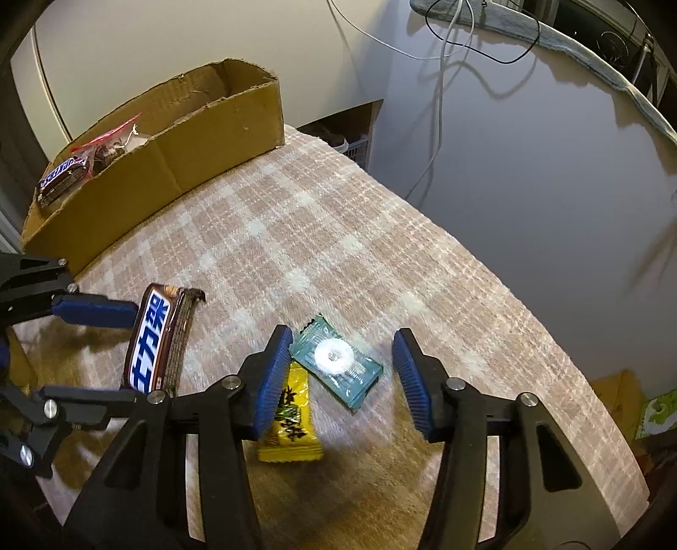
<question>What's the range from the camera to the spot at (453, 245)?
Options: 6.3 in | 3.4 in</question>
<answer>6.3 in</answer>
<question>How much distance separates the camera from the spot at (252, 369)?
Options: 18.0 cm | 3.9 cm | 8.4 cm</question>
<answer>8.4 cm</answer>
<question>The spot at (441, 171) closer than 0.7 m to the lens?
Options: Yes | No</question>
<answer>Yes</answer>
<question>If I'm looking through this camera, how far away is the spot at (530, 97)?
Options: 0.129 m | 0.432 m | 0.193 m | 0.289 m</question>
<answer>0.289 m</answer>
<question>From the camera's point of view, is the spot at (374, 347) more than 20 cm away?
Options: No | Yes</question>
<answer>No</answer>
